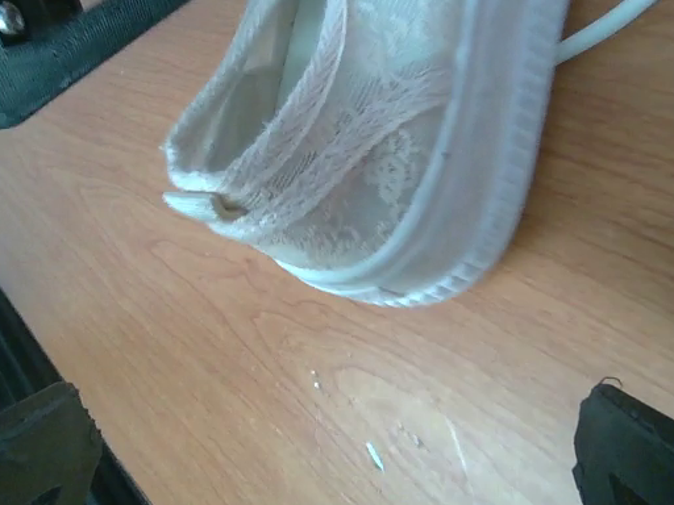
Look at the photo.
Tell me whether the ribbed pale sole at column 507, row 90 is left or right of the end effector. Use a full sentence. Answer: The ribbed pale sole at column 507, row 90 is positioned to the gripper's right.
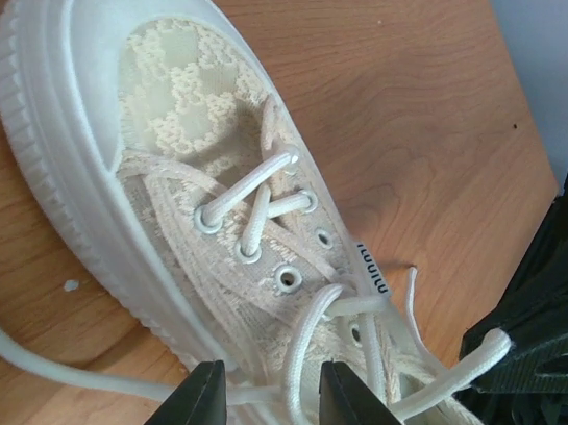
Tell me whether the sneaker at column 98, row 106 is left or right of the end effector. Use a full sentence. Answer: The sneaker at column 98, row 106 is positioned to the gripper's left.
